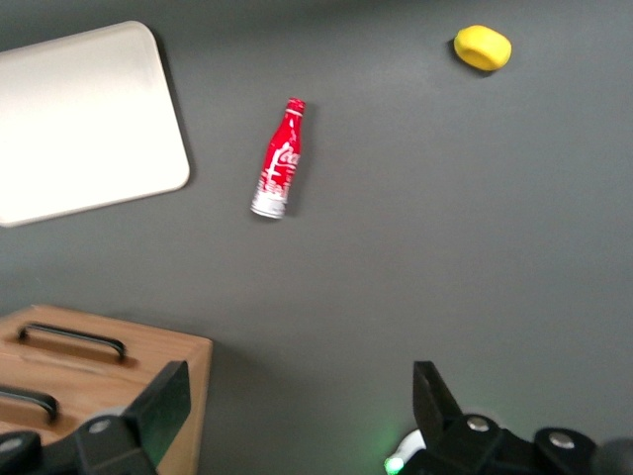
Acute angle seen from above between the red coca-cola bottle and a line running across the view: 75°
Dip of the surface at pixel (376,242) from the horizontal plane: 0°
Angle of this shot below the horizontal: 80°
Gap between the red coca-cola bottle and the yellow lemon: 24.1 centimetres
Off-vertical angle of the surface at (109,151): 89°
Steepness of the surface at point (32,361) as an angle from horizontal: 87°
